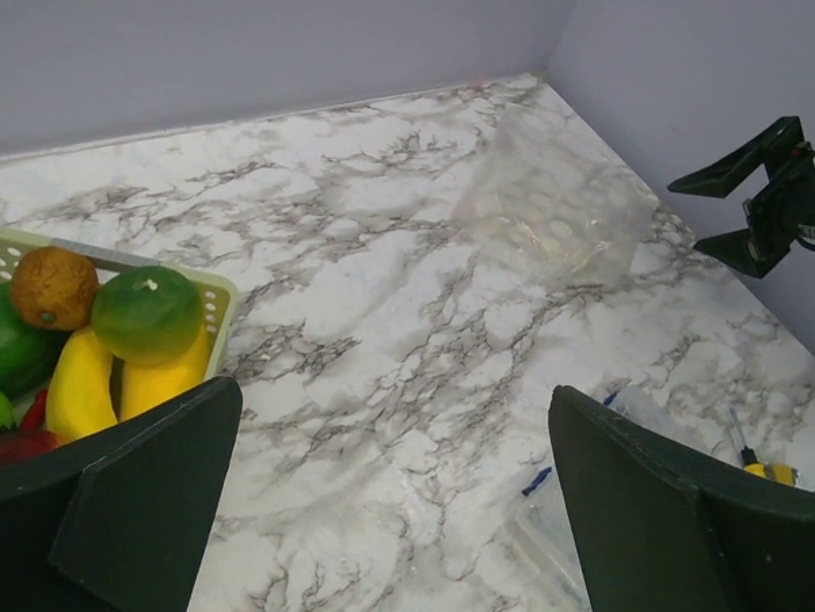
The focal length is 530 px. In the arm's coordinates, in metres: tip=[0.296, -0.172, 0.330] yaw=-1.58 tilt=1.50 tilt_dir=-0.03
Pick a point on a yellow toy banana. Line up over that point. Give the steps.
Yellow toy banana: pixel (80, 413)
Where the gripper would land: (292, 590)
Offset right in the image ≈ -0.157 m
Offset up in the image ≈ 0.090 m
Image right, in the arm's axes = (cos(yaw), sin(yaw)) = (cos(-1.58), sin(-1.58)) = (-0.009, -1.000)
Image up, in the arm's axes = (-sin(yaw), cos(yaw)) = (1.000, -0.009)
Move = offset right × image right + offset up × image up = -0.157 × (-0.009, -1.000) + 0.090 × (1.000, -0.009) = (0.091, 0.156) m
Goal = tip + move = (0.296, -0.172) + (0.091, 0.156) = (0.387, -0.016) m
Length of the move = √(0.091² + 0.156²) = 0.181 m
Already lined up (within 0.02 m)? 0.181 ≥ 0.02, so no
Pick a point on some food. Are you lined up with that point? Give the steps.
Food: pixel (147, 312)
Where the gripper would land: (292, 590)
Offset right in the image ≈ -0.126 m
Offset up in the image ≈ 0.149 m
Image right, in the arm's axes = (cos(yaw), sin(yaw)) = (cos(-1.58), sin(-1.58)) = (-0.009, -1.000)
Image up, in the arm's axes = (-sin(yaw), cos(yaw)) = (1.000, -0.009)
Move = offset right × image right + offset up × image up = -0.126 × (-0.009, -1.000) + 0.149 × (1.000, -0.009) = (0.150, 0.125) m
Goal = tip + move = (0.296, -0.172) + (0.150, 0.125) = (0.446, -0.047) m
Length of the move = √(0.150² + 0.125²) = 0.195 m
Lined up (within 0.02 m)? 0.195 ≥ 0.02, so no
